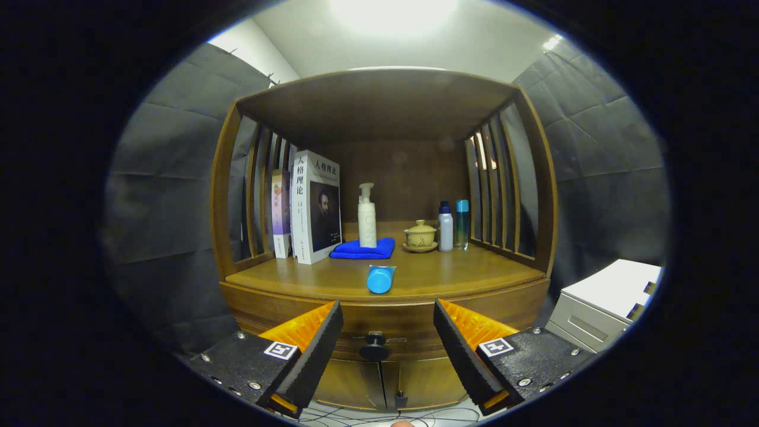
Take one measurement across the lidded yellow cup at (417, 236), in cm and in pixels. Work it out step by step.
True span ≈ 7.3 cm
Opposite edges: (405, 236), (435, 236)
Apparent span = 435 - 405 = 30 px
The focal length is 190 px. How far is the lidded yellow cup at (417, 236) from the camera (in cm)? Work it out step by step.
Depth = focal length · true span / apparent span = 190 · 7.3 / 30 = 46.2 cm
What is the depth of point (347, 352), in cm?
22.7
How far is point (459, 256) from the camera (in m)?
0.404
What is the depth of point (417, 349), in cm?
22.3
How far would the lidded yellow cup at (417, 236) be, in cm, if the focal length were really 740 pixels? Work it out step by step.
Depth = focal length · true span / apparent span = 740 · 7.3 / 30 = 180.1 cm
